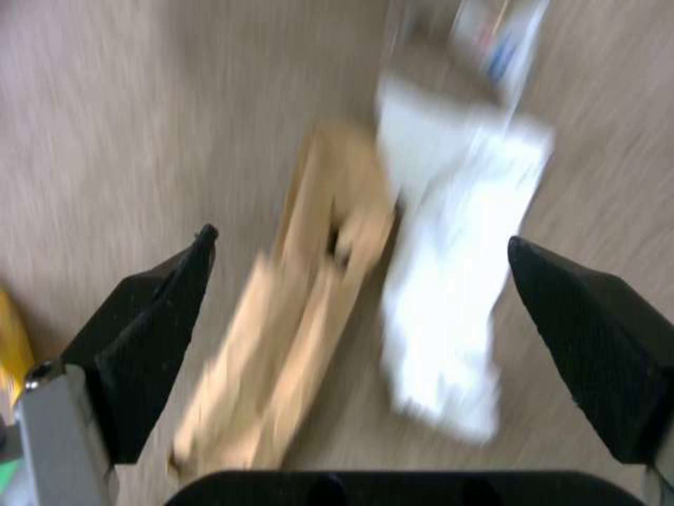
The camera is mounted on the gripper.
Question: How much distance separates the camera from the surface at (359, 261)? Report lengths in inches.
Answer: 8.0 inches

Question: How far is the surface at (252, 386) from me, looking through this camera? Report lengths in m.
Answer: 0.191 metres

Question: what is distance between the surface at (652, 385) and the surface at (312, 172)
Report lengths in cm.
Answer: 17.7 centimetres

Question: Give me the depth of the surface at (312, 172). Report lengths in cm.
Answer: 21.5 centimetres

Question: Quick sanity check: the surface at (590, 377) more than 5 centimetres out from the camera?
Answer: yes

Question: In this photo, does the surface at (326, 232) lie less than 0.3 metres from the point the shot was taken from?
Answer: yes

